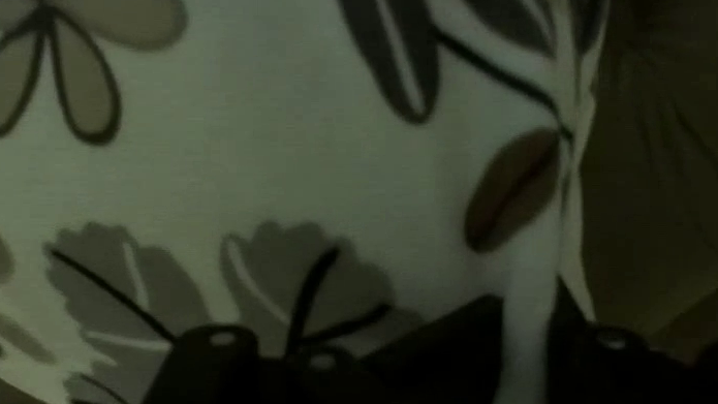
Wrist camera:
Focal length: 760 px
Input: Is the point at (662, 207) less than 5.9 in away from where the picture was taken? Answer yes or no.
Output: no
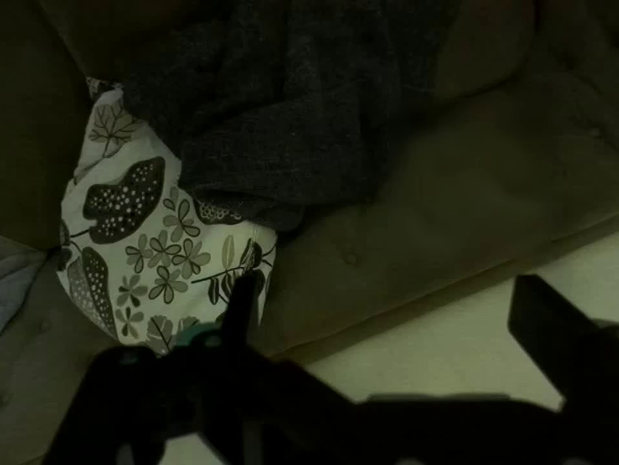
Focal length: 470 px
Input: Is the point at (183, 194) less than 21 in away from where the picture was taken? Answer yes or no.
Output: no
